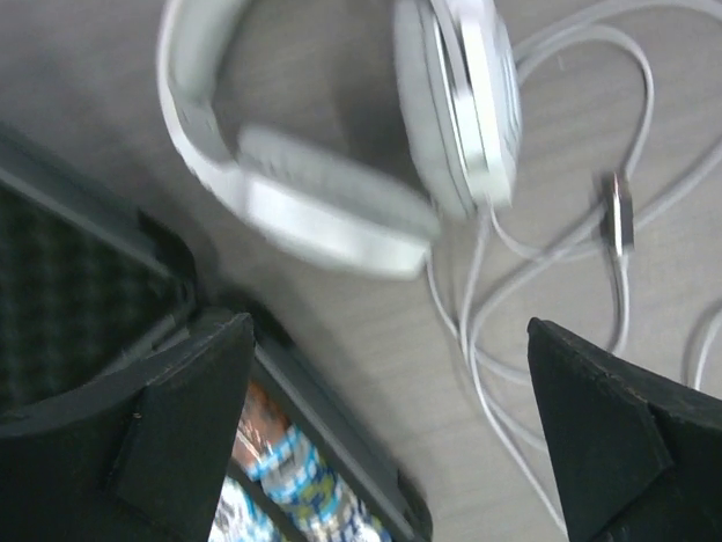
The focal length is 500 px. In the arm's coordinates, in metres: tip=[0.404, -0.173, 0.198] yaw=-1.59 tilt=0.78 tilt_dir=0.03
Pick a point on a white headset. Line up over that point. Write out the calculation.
White headset: pixel (334, 212)
Where the gripper would land: (405, 280)
Error right in the picture: about -0.031 m
Error up in the picture: about 0.035 m
Picture right, in the arm's axes = (cos(yaw), sin(yaw)) = (cos(-1.59), sin(-1.59)) = (-0.019, -1.000)
Picture up, in the arm's axes = (-sin(yaw), cos(yaw)) = (1.000, -0.019)
Move = error right * picture right + error up * picture up = -0.031 * (-0.019, -1.000) + 0.035 * (1.000, -0.019) = (0.036, 0.030) m
Target = tip + move = (0.404, -0.173) + (0.036, 0.030) = (0.440, -0.143) m
Length of the move = sqrt(0.036^2 + 0.030^2) = 0.047 m
Lined up already (within 0.02 m)? 0.047 >= 0.02, so no
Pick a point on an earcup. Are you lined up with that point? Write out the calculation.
Earcup: pixel (424, 95)
Where the gripper would land: (405, 280)
Error right in the picture: about 0.010 m
Error up in the picture: about 0.086 m
Picture right, in the arm's axes = (cos(yaw), sin(yaw)) = (cos(-1.59), sin(-1.59)) = (-0.019, -1.000)
Picture up, in the arm's axes = (-sin(yaw), cos(yaw)) = (1.000, -0.019)
Move = error right * picture right + error up * picture up = 0.010 * (-0.019, -1.000) + 0.086 * (1.000, -0.019) = (0.086, -0.012) m
Target = tip + move = (0.404, -0.173) + (0.086, -0.012) = (0.490, -0.185) m
Length of the move = sqrt(0.086^2 + (-0.012)^2) = 0.087 m
Lined up (within 0.02 m)? 0.087 >= 0.02, so no
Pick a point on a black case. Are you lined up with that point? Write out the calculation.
Black case: pixel (82, 368)
Where the gripper would land: (405, 280)
Error right in the picture: about -0.193 m
Error up in the picture: about -0.056 m
Picture right, in the arm's axes = (cos(yaw), sin(yaw)) = (cos(-1.59), sin(-1.59)) = (-0.019, -1.000)
Picture up, in the arm's axes = (-sin(yaw), cos(yaw)) = (1.000, -0.019)
Move = error right * picture right + error up * picture up = -0.193 * (-0.019, -1.000) + (-0.056) * (1.000, -0.019) = (-0.052, 0.194) m
Target = tip + move = (0.404, -0.173) + (-0.052, 0.194) = (0.352, 0.021) m
Length of the move = sqrt((-0.052)^2 + 0.194^2) = 0.201 m
Lined up (within 0.02 m)? 0.201 >= 0.02, so no
